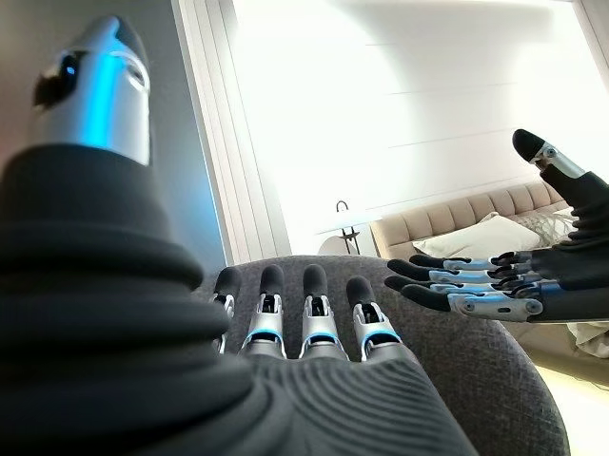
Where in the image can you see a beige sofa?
(438, 219)

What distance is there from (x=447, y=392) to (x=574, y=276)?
41.0cm

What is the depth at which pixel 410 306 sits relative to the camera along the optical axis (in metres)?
0.590

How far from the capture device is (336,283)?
0.740 m

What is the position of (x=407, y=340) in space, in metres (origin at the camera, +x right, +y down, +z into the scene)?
(0.243, 0.249, 0.579)

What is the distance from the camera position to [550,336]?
1158 millimetres

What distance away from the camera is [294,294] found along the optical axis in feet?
2.505

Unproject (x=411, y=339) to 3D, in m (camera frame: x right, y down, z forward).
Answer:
(0.248, 0.245, 0.574)

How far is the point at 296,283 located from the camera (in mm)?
778

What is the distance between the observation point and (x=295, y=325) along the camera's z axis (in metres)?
0.725

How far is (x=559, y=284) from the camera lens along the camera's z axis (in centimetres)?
20.4

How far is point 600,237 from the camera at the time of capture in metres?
0.210
